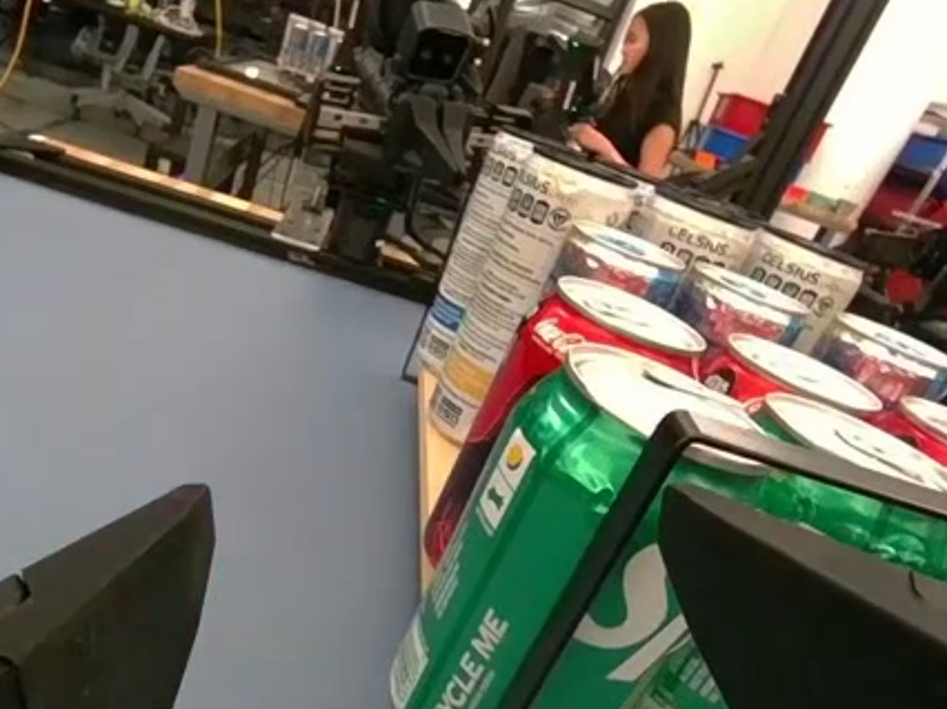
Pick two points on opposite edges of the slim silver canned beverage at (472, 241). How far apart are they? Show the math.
Real size ≈ 14.8 cm
Edge pixels: (422, 364), (516, 135)
Size in pixels = sqrt((516 - 422)^2 + (364 - 135)^2) = 248 px
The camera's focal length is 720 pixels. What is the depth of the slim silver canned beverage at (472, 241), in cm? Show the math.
Depth = focal length * real size / size in pixels = 720 * 14.8 / 248 = 43.0 cm
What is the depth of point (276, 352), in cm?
54.2
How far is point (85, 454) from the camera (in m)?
0.364
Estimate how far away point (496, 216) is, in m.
0.387
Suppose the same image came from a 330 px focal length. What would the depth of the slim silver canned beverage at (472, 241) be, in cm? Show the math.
Depth = focal length * real size / size in pixels = 330 * 14.8 / 248 = 19.7 cm
